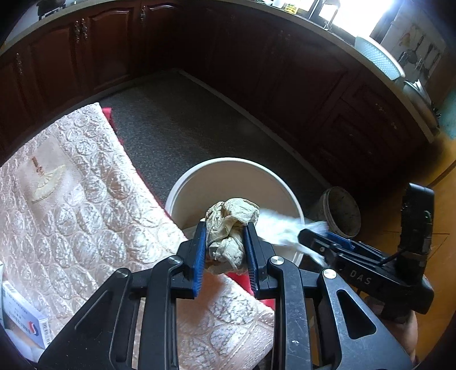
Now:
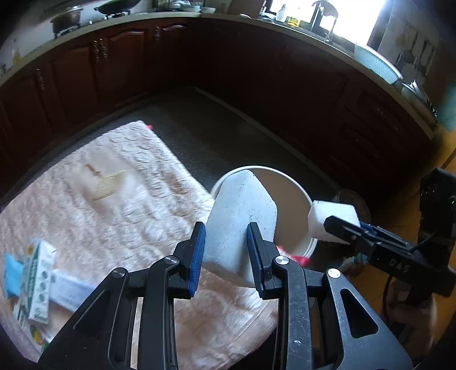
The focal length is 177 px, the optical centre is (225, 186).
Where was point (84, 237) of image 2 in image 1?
[24, 248]
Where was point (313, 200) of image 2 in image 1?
[297, 197]
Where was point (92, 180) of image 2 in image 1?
[34, 177]
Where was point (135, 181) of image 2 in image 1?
[73, 180]
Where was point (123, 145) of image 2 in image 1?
[69, 132]
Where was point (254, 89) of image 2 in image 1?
[243, 73]
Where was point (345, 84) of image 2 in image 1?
[343, 74]
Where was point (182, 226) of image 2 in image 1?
[116, 246]
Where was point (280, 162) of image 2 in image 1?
[265, 153]
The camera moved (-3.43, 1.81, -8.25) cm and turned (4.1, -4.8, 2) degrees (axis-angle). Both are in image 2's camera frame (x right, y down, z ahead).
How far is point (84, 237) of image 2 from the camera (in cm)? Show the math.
Same point in image 1: (24, 248)
Lens distortion: too large to triangulate
Estimated depth ~ 19.0 cm
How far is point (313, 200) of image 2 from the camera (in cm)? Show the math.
Same point in image 1: (297, 197)
Lens distortion: too large to triangulate
Estimated depth ~ 98.3 cm
